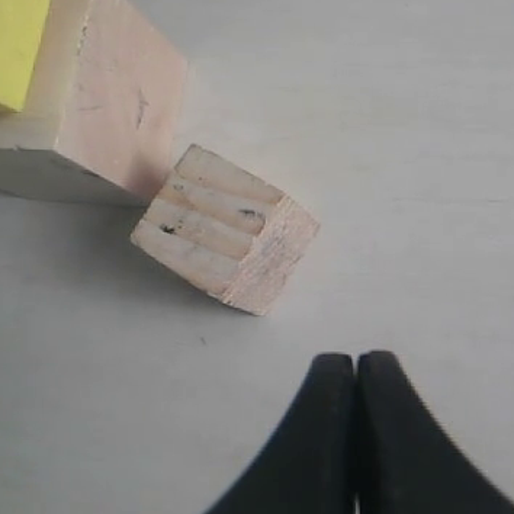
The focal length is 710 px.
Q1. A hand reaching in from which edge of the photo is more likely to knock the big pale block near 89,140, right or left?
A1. left

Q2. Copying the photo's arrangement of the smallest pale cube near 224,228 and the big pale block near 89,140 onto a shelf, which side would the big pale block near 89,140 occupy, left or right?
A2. left

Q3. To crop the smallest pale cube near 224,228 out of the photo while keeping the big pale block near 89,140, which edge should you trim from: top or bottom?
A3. bottom

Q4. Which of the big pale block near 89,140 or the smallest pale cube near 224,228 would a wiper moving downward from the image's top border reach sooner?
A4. the big pale block

